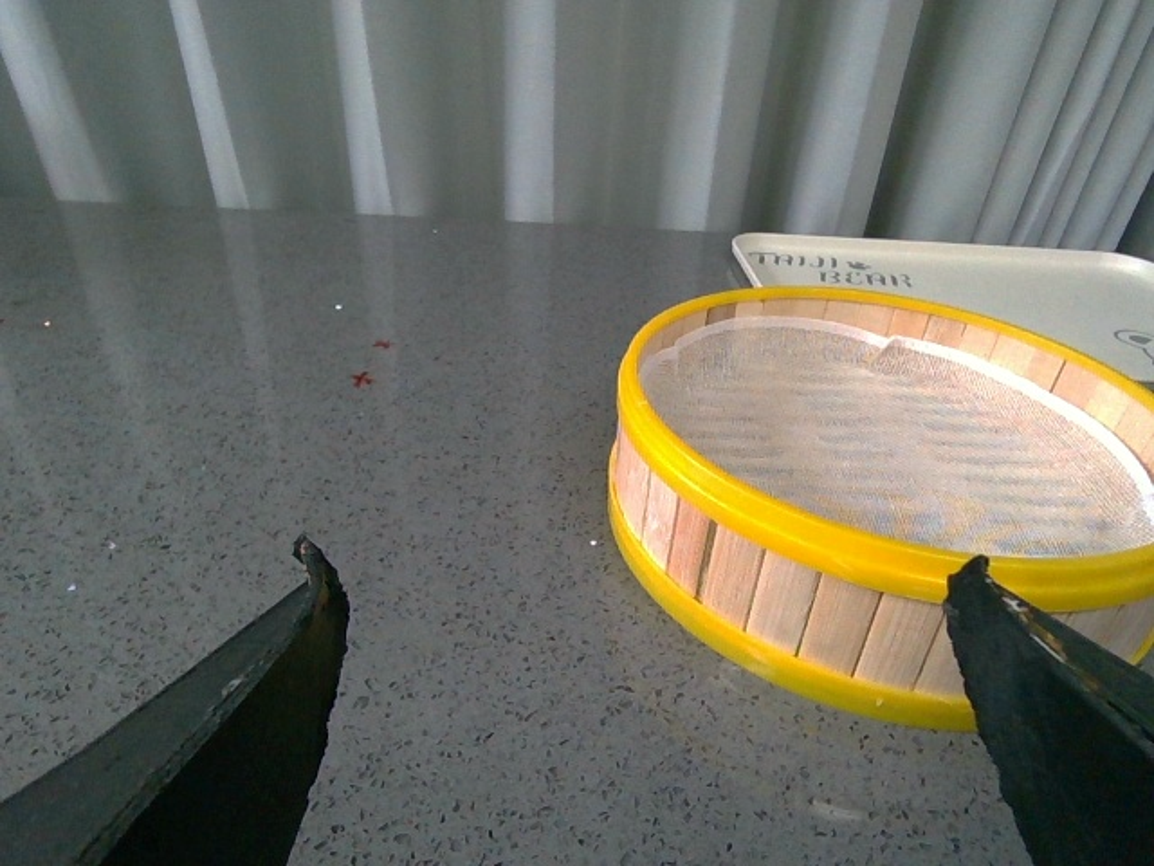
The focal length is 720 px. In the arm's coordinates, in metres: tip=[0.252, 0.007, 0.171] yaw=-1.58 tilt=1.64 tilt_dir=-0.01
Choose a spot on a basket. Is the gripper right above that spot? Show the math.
Basket: at (823, 603)
Spot straight below the gripper: below the image
Error right in the image ~ 0.068 m
Error up in the image ~ 0.091 m
Image right, in the arm's axes = (cos(yaw), sin(yaw)) = (cos(-1.58), sin(-1.58)) = (-0.009, -1.000)
Image up, in the arm's axes = (-sin(yaw), cos(yaw)) = (1.000, -0.009)
Move = error right * image right + error up * image up = 0.068 * (-0.009, -1.000) + 0.091 * (1.000, -0.009) = (0.090, -0.069) m
Target = tip + move = (0.252, 0.007) + (0.090, -0.069) = (0.342, -0.062) m
Distance to move = sqrt(0.090**2 + (-0.069)**2) = 0.113 m
Lined up (within 0.02 m)? 0.113 >= 0.02, so no
